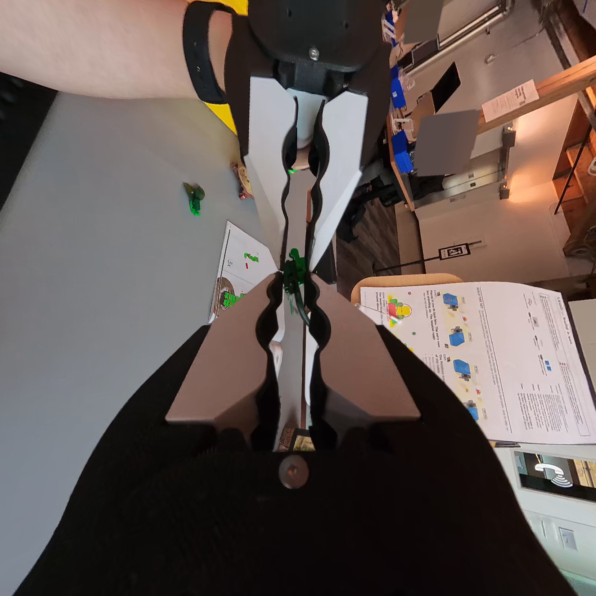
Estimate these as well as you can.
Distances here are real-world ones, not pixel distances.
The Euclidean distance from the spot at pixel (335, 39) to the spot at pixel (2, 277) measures 0.325 m.
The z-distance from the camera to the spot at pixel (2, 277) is 0.227 m.
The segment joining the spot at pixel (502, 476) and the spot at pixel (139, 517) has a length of 0.072 m.
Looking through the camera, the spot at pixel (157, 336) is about 0.329 m away.
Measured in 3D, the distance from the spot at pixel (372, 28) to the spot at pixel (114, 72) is 0.208 m.
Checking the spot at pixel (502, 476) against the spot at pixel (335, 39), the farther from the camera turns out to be the spot at pixel (335, 39).
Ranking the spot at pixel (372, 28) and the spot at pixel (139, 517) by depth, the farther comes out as the spot at pixel (372, 28).
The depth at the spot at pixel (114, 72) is 0.206 m.
